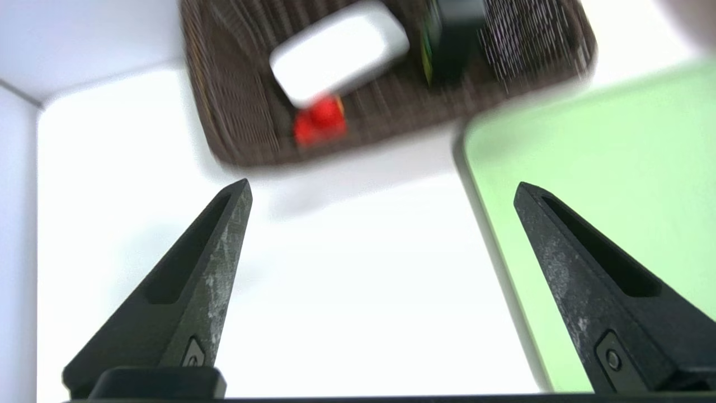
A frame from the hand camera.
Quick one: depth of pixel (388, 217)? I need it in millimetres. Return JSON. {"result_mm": 336}
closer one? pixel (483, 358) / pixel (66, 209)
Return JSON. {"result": "pixel (483, 358)"}
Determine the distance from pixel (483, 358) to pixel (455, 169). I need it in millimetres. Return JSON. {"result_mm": 167}
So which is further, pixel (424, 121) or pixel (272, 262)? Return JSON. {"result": "pixel (272, 262)"}
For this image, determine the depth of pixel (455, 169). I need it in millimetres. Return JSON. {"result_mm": 344}
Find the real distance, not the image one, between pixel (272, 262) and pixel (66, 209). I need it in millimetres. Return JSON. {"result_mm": 227}
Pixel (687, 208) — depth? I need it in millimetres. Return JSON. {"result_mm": 314}
